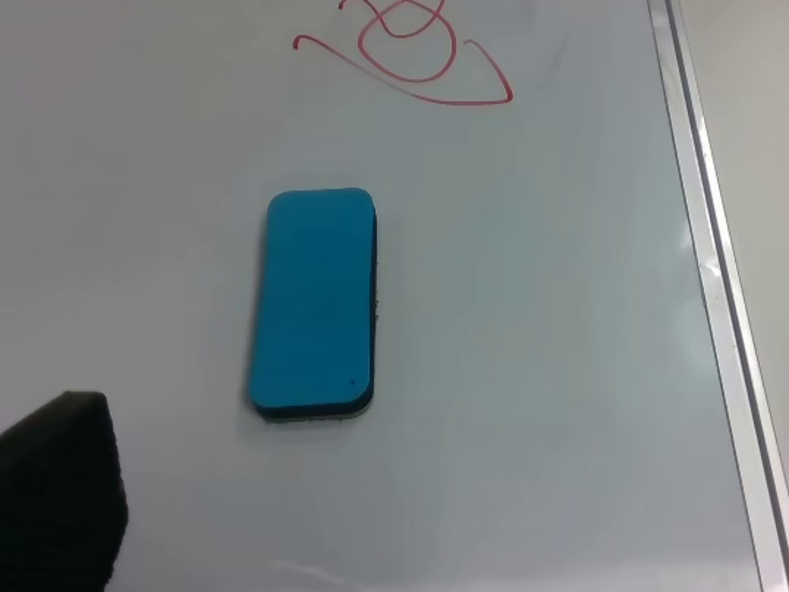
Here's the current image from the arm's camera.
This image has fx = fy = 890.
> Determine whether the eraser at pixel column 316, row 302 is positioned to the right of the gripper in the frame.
No
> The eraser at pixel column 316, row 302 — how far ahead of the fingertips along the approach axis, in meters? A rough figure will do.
0.31m
